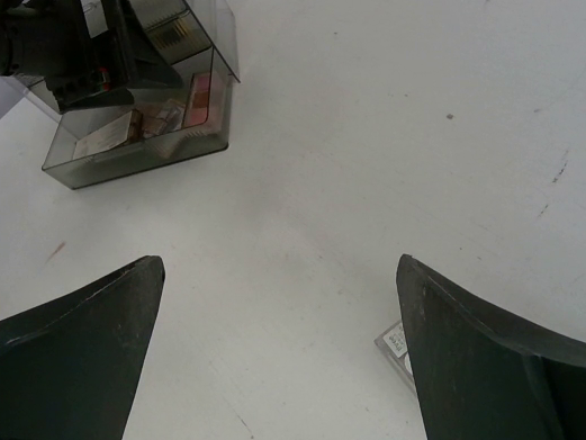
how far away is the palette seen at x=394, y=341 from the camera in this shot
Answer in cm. Maybe 33.2 cm.
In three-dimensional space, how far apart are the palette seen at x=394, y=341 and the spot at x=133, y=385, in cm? 24.3 cm or so.
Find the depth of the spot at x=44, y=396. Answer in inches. Around 3.2 in.
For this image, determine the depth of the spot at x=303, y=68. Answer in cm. Looks like 53.5 cm.
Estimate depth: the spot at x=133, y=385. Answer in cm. I'd estimate 12.6 cm.
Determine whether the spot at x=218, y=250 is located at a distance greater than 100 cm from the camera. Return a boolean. false
